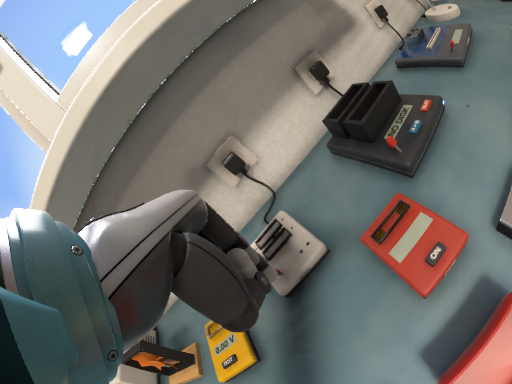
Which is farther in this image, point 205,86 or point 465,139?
point 205,86

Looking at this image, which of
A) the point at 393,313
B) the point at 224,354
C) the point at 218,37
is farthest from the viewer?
the point at 218,37

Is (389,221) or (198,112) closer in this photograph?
(389,221)

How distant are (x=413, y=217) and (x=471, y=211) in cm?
8.4

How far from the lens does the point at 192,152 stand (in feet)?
1.35

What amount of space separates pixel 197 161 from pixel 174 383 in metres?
0.51

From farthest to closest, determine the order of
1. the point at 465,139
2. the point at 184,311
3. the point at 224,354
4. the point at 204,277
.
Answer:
the point at 184,311 > the point at 224,354 > the point at 465,139 > the point at 204,277

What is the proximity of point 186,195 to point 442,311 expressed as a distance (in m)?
0.26

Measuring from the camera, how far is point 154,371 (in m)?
0.30

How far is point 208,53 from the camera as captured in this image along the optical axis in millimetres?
348

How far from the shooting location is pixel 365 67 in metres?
0.46

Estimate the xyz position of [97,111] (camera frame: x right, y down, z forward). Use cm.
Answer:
(-17.0, -8.6, 16.7)

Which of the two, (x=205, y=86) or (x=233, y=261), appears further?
(x=205, y=86)

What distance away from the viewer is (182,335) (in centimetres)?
40.9

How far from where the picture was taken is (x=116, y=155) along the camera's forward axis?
0.36 m

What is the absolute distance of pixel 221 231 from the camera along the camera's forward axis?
139 mm

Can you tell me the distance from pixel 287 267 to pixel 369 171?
0.690 feet

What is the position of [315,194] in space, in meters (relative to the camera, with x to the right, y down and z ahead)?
(0.115, 0.005, 0.392)

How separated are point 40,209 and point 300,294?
378 mm

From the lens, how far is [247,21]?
0.34 meters

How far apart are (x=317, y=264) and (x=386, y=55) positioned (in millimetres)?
644

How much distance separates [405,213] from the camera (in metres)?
0.21

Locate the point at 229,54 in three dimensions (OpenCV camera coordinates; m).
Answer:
(-0.054, -0.281, 0.361)
